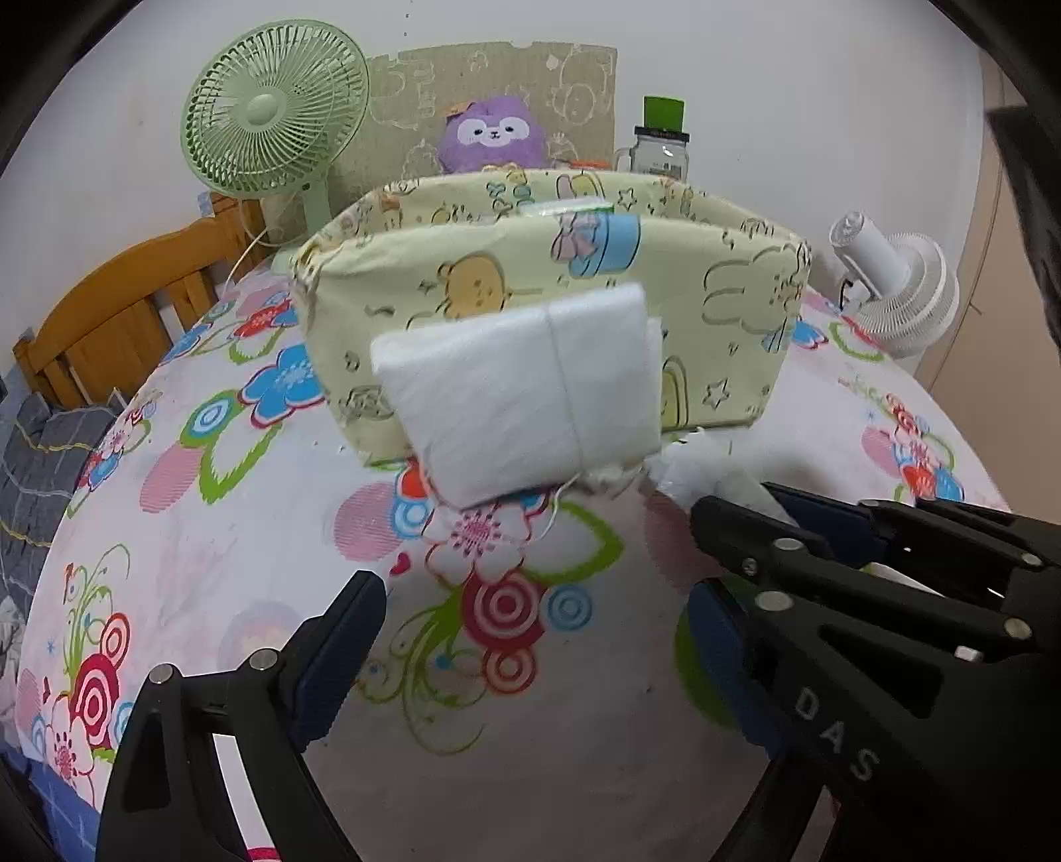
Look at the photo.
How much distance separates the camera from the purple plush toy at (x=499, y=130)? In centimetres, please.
Its depth is about 39cm.

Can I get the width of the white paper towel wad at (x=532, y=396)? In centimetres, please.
Maybe 8cm.

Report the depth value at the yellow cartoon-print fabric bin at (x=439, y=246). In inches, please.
Roughly 4in.

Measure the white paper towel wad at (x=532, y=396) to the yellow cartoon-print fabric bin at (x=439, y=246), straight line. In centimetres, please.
Looks like 5cm.

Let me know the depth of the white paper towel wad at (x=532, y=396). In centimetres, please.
About 12cm.

